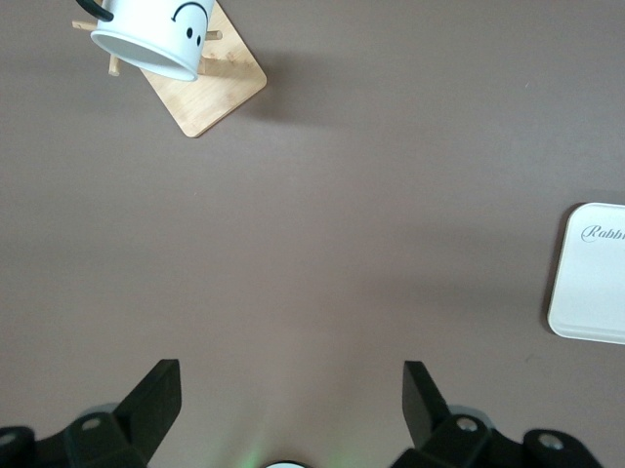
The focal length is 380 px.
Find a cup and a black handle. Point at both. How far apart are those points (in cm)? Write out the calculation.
Cup: at (157, 36), depth ≈ 31.5 cm
Black handle: at (107, 17), depth ≈ 30.7 cm
Gap across the image ≈ 3.9 cm
Depth gap = 31.5 - 30.7 = 0.8 cm
Total distance = sqrt(gap across the image^2 + depth gap^2) = sqrt(3.9^2 + 0.8^2) = 4.0 cm
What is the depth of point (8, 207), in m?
0.67
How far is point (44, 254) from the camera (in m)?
0.68
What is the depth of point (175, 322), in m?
0.68
